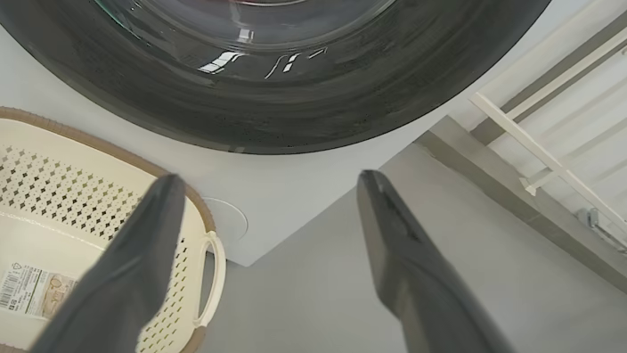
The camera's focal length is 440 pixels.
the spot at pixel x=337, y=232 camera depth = 96.2cm
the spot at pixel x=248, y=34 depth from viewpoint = 41.4cm
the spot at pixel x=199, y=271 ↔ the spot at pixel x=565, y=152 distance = 169.6cm
